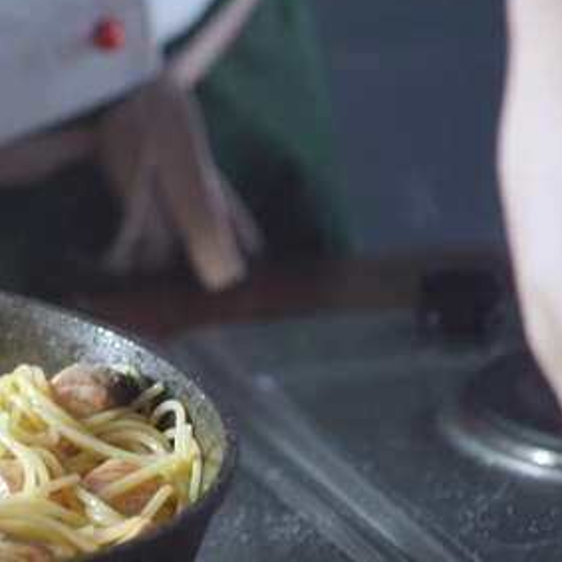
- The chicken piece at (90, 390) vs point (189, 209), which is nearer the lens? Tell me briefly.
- The chicken piece at (90, 390) is closest.
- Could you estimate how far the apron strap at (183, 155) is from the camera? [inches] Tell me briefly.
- About 45.4 inches from the camera.
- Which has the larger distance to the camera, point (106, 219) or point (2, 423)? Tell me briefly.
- Point (106, 219) is further away.
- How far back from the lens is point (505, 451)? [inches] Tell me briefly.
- It's 36.7 inches away.
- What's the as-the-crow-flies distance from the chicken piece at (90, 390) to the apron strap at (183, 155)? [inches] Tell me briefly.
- It's about 13.5 inches.
